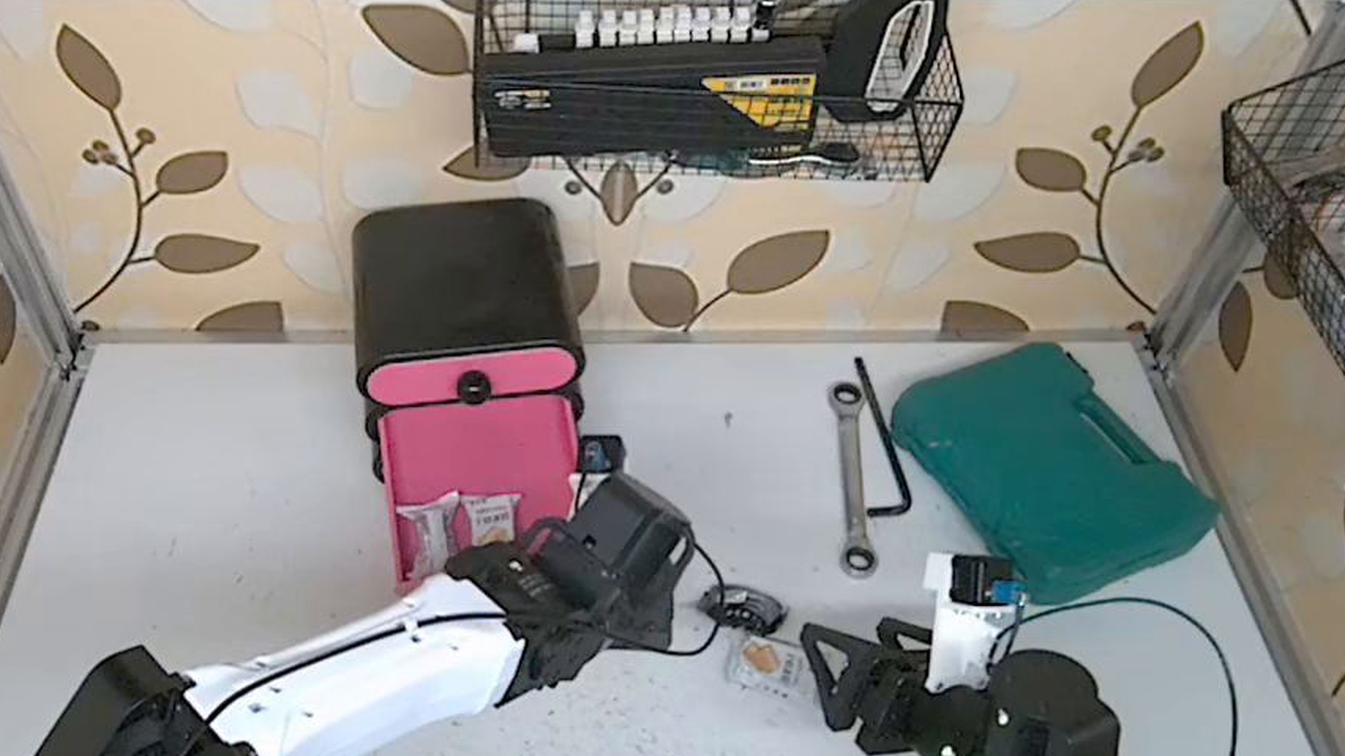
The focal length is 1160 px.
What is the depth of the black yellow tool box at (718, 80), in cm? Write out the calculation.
Opposite edges: (710, 4), (727, 155)
Real size ≈ 10.8 cm
Size in the image = √((727 - 710)² + (155 - 4)²) = 152 px
Distance from the camera = focal length × real size / size in the image = 1160 × 10.8 / 152 = 82.4 cm
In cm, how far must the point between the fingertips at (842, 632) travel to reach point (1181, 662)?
22.3
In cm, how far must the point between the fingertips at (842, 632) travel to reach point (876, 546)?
22.8
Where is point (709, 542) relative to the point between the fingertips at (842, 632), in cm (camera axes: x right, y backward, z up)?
-6.7, -21.7, 5.0
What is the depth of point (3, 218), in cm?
113.1
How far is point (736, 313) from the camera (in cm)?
123.9
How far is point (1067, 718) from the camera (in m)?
0.64
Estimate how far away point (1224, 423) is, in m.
1.21
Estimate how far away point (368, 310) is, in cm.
102.7
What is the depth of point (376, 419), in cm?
102.5
